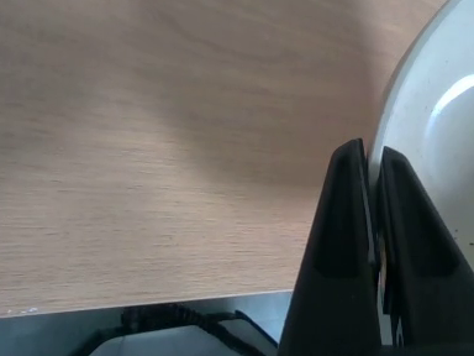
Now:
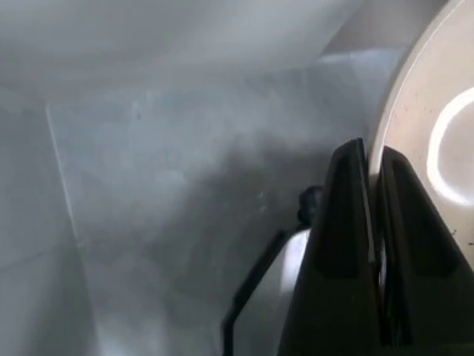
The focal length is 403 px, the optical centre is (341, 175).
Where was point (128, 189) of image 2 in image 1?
out of view
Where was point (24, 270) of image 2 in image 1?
out of view
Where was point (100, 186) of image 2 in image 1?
out of view
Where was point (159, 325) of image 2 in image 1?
out of view
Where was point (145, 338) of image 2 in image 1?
out of view
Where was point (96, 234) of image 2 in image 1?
out of view
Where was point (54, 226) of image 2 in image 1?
out of view
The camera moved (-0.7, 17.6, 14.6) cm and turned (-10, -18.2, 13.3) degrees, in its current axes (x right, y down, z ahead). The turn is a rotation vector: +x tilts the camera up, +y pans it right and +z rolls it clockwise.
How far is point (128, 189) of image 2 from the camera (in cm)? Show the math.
Same point in image 1: out of view, so can't triangulate
Depth: about 66.5 cm
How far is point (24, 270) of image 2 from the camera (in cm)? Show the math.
Same point in image 1: out of view, so can't triangulate
Depth: about 48.2 cm
